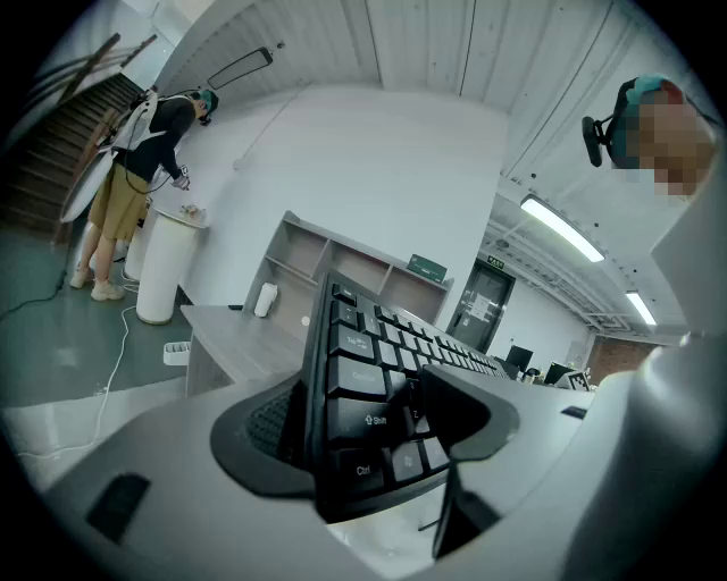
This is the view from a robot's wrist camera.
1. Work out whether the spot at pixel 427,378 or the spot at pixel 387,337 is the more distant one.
spot at pixel 387,337
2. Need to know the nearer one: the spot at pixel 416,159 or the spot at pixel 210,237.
spot at pixel 416,159
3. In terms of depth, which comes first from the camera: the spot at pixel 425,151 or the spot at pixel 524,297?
spot at pixel 425,151
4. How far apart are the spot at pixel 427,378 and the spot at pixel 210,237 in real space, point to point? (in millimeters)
1454
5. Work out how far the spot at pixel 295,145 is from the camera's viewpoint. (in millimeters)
865
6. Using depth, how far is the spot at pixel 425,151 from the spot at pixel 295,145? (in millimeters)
797
